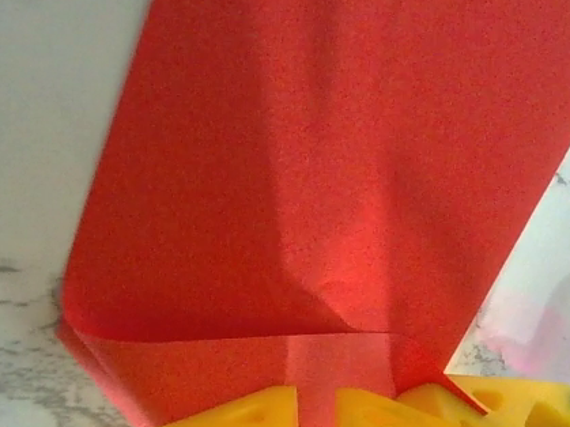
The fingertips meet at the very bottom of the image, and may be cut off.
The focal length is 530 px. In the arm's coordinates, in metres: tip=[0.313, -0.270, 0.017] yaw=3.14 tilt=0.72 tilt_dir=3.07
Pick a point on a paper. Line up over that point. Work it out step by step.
Paper: pixel (354, 129)
Going straight down, the gripper lands at: (300, 400)
Offset right in the picture ≈ 0.012 m
Offset up in the picture ≈ 0.049 m
Picture right, in the arm's axes = (cos(yaw), sin(yaw)) = (cos(3.14), sin(3.14)) = (-1.000, 0.002)
Picture up, in the arm's axes = (-sin(yaw), cos(yaw)) = (-0.002, -1.000)
Move = offset right × picture right + offset up × picture up = 0.012 × (-1.000, 0.002) + 0.049 × (-0.002, -1.000) = (-0.012, -0.049) m
Target = tip + move = (0.313, -0.270) + (-0.012, -0.049) = (0.301, -0.319) m
Distance to move = √((-0.012)² + (-0.049)²) = 0.050 m
Already lined up (within 0.02 m)? 0.050 ≥ 0.02, so no
